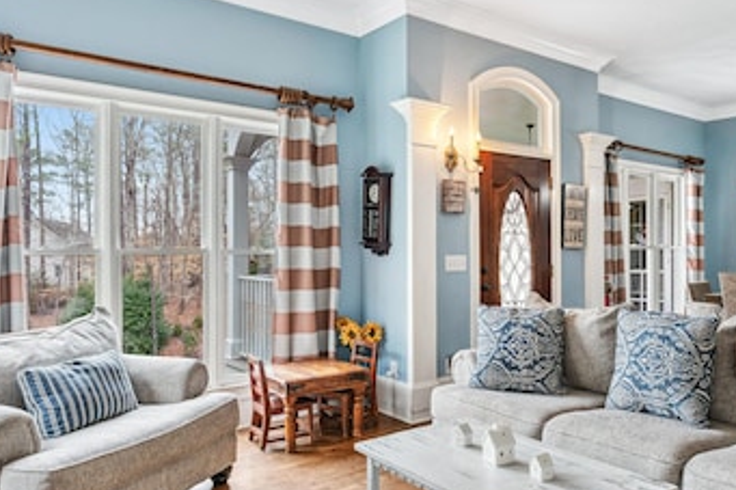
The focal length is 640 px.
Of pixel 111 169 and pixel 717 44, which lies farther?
pixel 717 44

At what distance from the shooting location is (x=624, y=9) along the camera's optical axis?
4506mm

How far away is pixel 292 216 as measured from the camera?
447 cm

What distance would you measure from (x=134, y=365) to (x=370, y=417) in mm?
1558

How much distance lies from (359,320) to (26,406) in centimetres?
241

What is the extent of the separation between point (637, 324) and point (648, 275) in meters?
4.32

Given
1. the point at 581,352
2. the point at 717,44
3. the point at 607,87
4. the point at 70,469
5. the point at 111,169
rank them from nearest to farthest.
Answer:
the point at 70,469, the point at 581,352, the point at 111,169, the point at 717,44, the point at 607,87

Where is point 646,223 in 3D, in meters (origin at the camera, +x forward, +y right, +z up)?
(6.72, 3.06, 0.24)

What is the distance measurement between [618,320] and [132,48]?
10.4 feet

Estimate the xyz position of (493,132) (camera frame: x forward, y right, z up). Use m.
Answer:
(5.18, 1.04, 0.90)

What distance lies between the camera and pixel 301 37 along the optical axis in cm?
467

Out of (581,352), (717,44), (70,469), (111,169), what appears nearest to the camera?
(70,469)

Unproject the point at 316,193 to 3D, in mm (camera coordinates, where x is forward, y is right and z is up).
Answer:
(4600, -328, 347)

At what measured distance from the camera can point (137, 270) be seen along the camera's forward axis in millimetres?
4197

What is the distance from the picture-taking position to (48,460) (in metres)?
2.45

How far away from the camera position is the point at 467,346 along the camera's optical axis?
4640mm

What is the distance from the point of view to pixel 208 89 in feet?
14.2

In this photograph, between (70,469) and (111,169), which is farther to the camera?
(111,169)

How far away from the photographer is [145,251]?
13.7 ft

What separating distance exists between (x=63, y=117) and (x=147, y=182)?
0.55 meters

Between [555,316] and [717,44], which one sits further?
[717,44]

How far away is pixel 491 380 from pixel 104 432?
1.77m

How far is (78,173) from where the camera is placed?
160 inches
